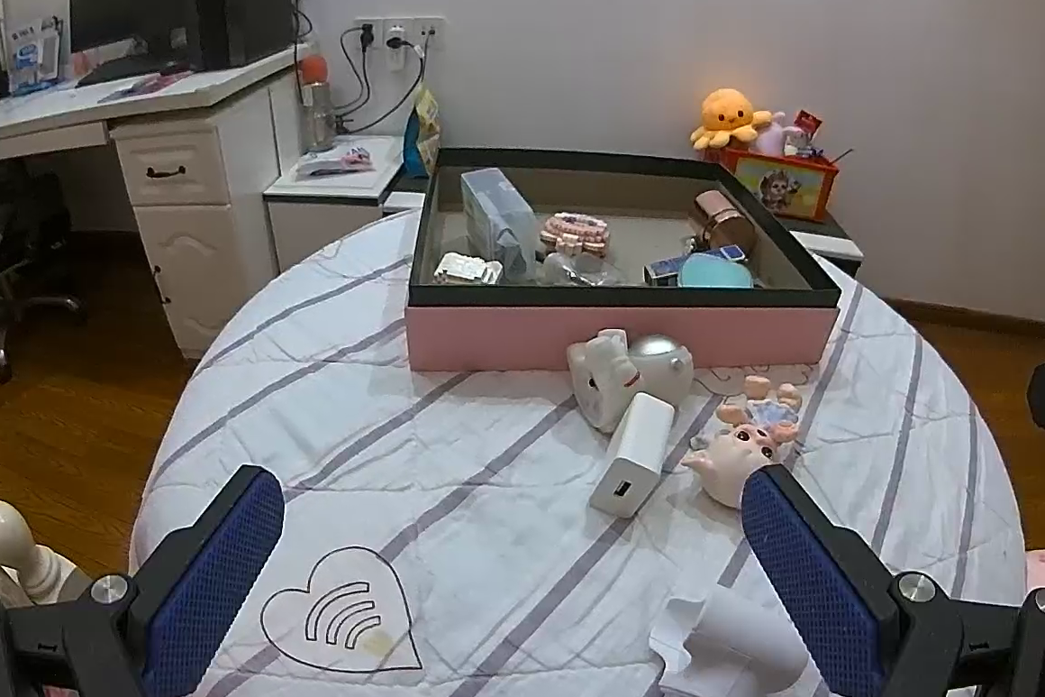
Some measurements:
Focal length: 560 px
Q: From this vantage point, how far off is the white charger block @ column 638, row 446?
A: 0.244 m
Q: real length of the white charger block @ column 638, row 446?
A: 0.061 m
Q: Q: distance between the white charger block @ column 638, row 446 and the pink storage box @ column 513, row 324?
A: 0.108 m
